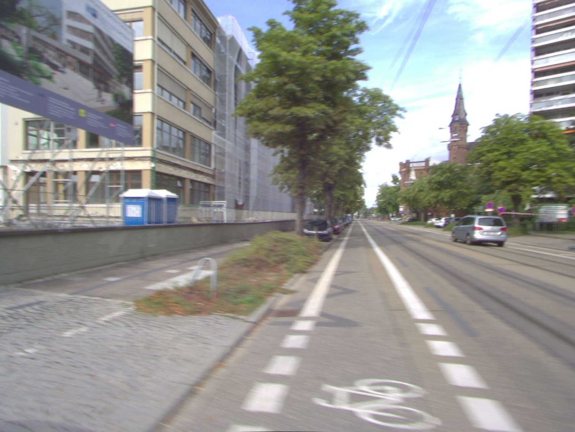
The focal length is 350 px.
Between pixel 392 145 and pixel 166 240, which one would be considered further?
pixel 392 145

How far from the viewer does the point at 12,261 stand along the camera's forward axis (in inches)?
259

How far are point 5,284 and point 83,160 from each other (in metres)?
25.0

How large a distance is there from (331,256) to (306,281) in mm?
5926

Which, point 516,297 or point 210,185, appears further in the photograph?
point 210,185

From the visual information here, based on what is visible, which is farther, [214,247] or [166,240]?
[214,247]

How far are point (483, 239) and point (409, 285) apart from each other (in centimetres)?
1377

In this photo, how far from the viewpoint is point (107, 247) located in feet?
29.9

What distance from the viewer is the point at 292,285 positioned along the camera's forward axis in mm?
8345

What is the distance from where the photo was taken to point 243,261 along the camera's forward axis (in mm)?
9257

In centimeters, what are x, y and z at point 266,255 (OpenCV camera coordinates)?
(-62, 109, 1013)

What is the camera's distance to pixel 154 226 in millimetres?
11193

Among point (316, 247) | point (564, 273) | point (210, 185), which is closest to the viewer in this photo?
point (564, 273)

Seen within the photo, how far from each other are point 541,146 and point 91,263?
3444 centimetres

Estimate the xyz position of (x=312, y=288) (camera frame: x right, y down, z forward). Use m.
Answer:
(0.57, 1.60, 8.16)

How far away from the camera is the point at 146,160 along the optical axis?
26975 millimetres

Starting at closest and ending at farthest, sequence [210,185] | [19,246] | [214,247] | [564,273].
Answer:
[19,246] < [564,273] < [214,247] < [210,185]

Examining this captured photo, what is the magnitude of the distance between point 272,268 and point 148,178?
814 inches

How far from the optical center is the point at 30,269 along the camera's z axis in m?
6.91

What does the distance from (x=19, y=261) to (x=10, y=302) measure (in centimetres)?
141

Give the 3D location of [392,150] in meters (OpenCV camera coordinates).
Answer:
(7.37, -4.41, 25.02)

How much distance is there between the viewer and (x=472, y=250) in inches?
711

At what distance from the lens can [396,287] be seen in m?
7.95
